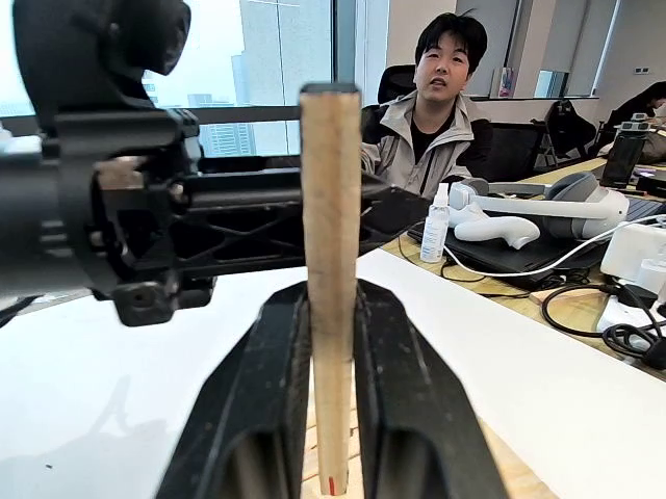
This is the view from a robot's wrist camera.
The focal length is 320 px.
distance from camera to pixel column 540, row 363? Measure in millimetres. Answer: 346 millimetres.
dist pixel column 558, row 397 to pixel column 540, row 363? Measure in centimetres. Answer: 4.5 centimetres.
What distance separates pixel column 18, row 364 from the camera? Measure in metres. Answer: 0.346 metres.
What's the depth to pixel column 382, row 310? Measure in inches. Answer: 3.2 inches.
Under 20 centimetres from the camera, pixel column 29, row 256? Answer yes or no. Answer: Yes.
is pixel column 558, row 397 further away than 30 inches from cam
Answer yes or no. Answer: No.
